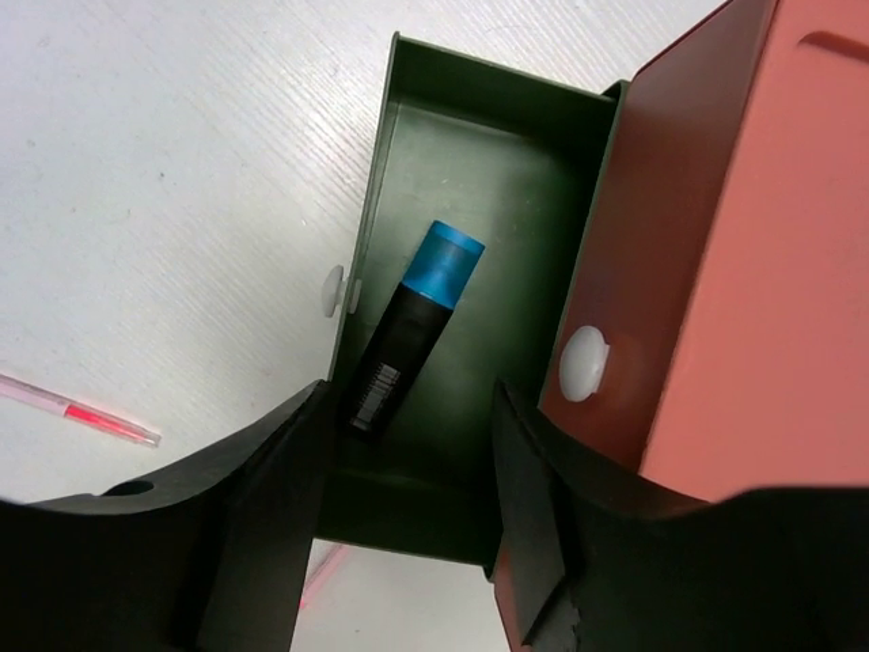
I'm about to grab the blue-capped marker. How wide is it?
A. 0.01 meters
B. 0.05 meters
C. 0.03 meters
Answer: C. 0.03 meters
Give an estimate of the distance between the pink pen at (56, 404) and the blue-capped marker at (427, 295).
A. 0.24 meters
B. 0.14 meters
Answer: A. 0.24 meters
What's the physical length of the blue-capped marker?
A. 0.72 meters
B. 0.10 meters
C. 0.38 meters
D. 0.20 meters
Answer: B. 0.10 meters
